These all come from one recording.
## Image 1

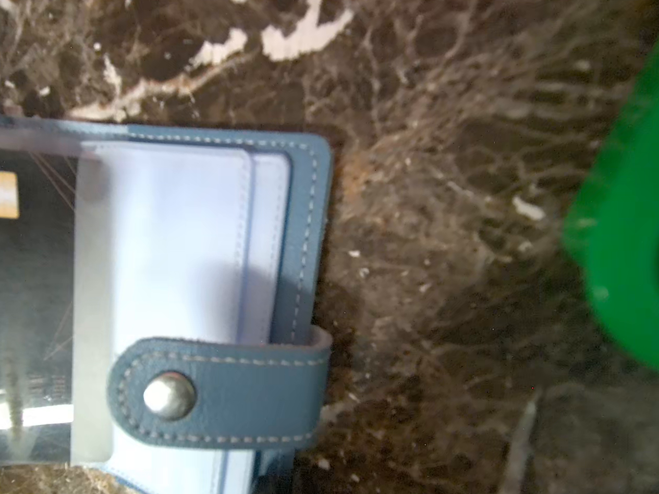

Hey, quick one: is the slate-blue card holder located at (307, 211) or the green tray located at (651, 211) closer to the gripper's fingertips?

The slate-blue card holder.

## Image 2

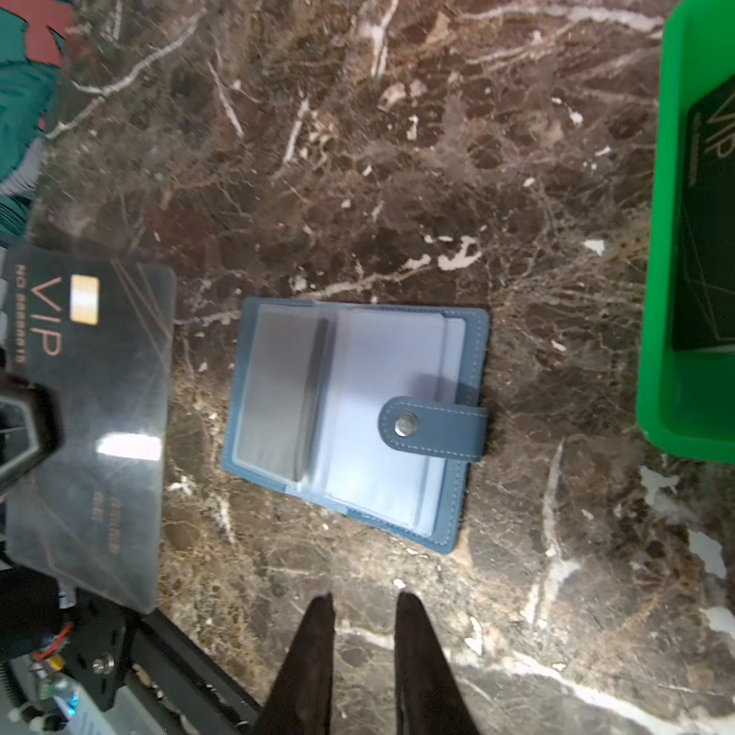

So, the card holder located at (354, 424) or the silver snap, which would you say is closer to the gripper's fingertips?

The silver snap.

